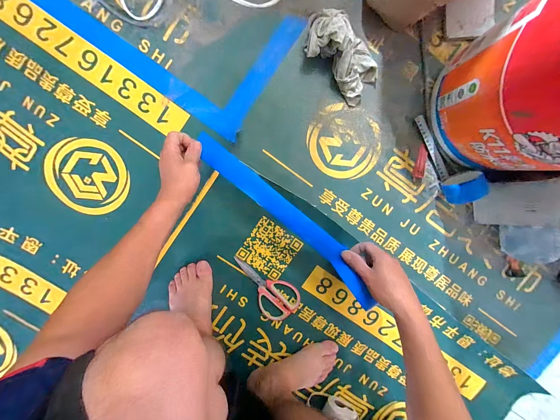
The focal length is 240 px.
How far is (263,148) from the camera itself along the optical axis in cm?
51.3

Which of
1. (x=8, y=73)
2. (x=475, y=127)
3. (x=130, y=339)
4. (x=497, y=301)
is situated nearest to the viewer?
(x=130, y=339)

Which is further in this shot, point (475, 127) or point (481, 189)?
point (481, 189)

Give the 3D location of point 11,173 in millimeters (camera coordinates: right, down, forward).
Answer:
(-563, -77, 495)

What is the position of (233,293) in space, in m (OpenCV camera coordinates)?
(-0.112, 0.198, 0.561)

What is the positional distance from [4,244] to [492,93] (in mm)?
983

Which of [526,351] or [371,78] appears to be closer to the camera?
[371,78]

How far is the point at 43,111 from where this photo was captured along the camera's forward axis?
48.4 cm

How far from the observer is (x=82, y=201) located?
1.717 feet

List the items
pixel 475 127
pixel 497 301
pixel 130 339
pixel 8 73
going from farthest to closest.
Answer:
pixel 497 301 → pixel 8 73 → pixel 475 127 → pixel 130 339

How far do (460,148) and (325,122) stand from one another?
27.7 centimetres

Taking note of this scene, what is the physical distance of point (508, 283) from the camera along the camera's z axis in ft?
1.93

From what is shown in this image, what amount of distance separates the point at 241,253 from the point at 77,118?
0.45 m

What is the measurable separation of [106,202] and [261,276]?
0.38 m

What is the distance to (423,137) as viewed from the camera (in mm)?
525

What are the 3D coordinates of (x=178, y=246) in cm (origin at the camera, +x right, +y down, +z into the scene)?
(-25.4, 9.2, 59.1)

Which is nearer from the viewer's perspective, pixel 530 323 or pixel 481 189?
pixel 481 189

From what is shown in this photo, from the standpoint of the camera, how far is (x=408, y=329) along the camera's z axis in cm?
36.3

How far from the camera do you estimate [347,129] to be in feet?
1.72

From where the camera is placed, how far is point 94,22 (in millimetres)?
474

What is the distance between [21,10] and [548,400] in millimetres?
1552

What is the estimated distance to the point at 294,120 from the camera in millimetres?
516

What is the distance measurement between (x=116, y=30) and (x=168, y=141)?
297mm
